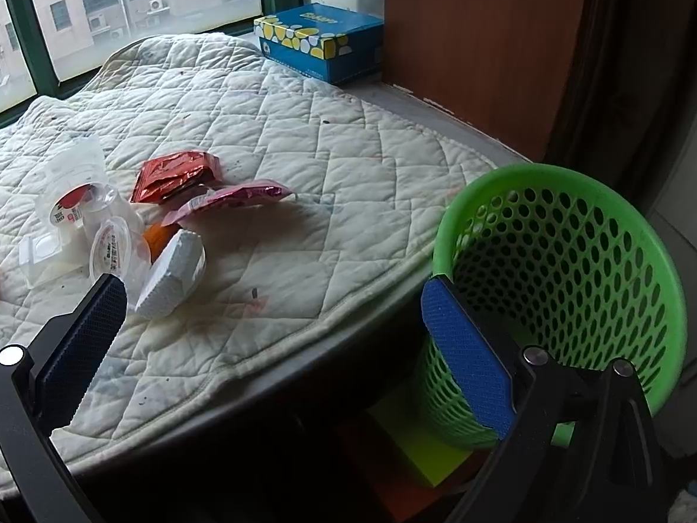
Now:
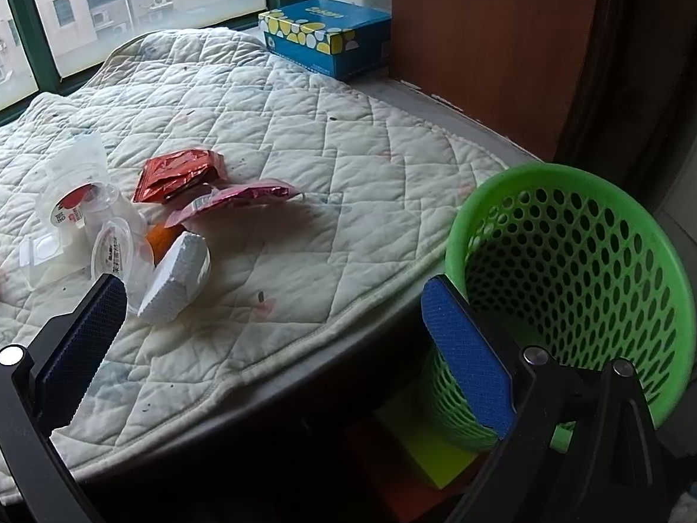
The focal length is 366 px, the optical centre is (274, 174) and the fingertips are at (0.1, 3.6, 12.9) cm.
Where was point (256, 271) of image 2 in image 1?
[250, 269]
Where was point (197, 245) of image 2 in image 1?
[193, 242]
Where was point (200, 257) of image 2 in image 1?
[196, 254]
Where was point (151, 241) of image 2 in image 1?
[148, 240]
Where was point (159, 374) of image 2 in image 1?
[155, 369]
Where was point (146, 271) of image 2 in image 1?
[143, 269]
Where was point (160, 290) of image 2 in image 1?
[156, 285]
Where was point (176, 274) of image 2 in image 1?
[172, 270]
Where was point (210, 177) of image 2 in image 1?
[205, 178]
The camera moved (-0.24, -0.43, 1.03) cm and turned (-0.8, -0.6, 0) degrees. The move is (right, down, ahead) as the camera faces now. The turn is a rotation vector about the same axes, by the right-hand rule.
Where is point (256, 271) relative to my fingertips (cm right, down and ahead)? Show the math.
Match in image 1: (250, 269)
Lens distortion: small
Corrected for the turn = (250, 269) rotated by (0.8, 0.6, 0) degrees = (254, 264)
Shift in y = 264 - 271 = -7 px, too small to triangulate
Depth by eye ~ 31.0 cm
Right of the camera ~ -1.6 cm
Down from the camera ~ 8.4 cm
Offset = (right, down, depth) - fingertips = (-1.6, 8.4, 31.0) - (0.1, 3.6, 12.9) = (-1.7, 4.8, 18.1) cm
Would closing now pinch that exact spot? no
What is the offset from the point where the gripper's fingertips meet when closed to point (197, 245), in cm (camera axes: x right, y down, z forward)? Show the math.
Match in image 1: (193, 242)
Lens distortion: small
Corrected for the turn = (193, 242) rotated by (0.8, 0.6, 0) degrees = (197, 237)
Shift in y = 237 - 245 = -8 px, too small to triangulate
Depth by eye ~ 26.9 cm
Right of the camera ~ -5.8 cm
Down from the camera ~ 5.3 cm
Offset = (right, down, depth) - fingertips = (-5.8, 5.3, 26.9) - (0.1, 3.6, 12.9) = (-5.9, 1.7, 14.0) cm
Would closing now pinch that exact spot? no
